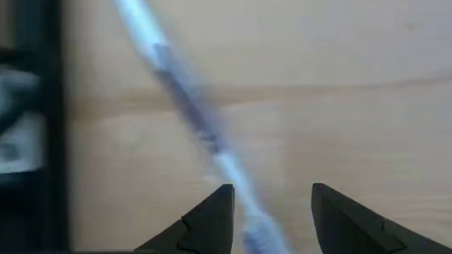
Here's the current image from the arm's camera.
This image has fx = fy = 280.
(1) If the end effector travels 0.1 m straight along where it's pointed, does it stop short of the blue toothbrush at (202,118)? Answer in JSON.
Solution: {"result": false}
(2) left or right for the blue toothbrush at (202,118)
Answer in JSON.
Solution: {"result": "left"}
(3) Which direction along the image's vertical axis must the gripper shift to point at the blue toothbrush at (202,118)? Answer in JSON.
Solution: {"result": "up"}
